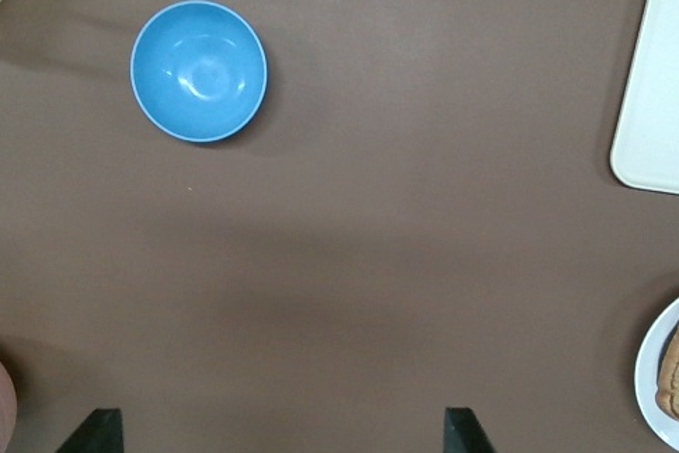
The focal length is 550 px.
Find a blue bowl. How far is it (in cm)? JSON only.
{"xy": [198, 56], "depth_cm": 55.7}
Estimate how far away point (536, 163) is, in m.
0.580
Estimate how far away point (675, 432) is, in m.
0.599
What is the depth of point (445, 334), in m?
0.616
